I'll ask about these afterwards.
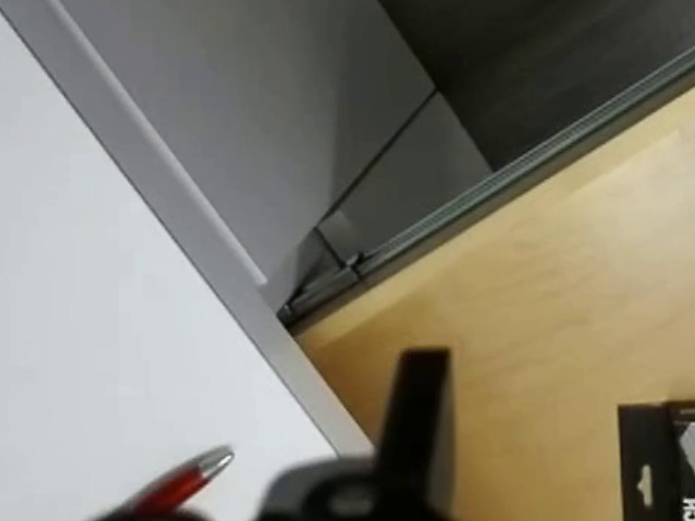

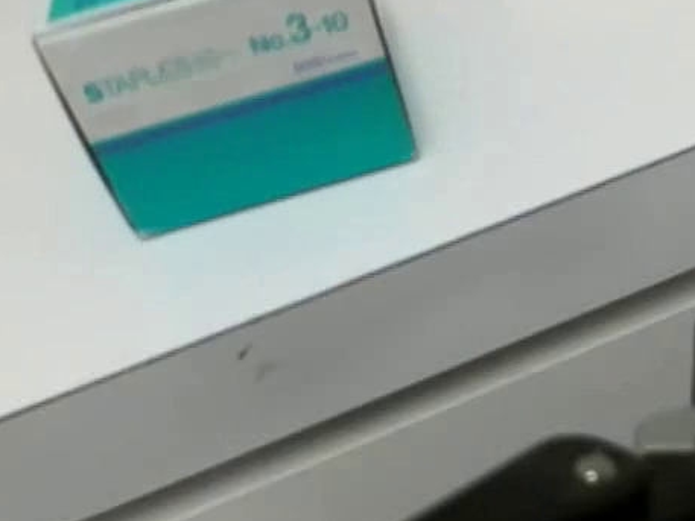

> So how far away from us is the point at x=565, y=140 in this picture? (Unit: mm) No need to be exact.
Around 269 mm
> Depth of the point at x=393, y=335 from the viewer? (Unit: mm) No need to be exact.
Around 266 mm
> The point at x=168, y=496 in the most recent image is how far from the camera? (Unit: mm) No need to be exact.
Around 287 mm
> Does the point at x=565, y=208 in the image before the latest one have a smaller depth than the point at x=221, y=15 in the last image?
No
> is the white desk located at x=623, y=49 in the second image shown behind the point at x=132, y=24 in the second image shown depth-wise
Yes
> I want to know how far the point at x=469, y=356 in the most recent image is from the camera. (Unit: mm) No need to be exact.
Around 275 mm
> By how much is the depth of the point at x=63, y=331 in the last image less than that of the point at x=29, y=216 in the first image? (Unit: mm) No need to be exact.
241 mm
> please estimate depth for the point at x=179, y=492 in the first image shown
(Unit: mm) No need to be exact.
Around 524 mm
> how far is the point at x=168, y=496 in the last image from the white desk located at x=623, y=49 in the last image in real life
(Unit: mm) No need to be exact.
Around 163 mm
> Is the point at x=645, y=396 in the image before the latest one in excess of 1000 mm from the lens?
No
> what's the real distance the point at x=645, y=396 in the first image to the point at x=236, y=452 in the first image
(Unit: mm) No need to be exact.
Around 254 mm
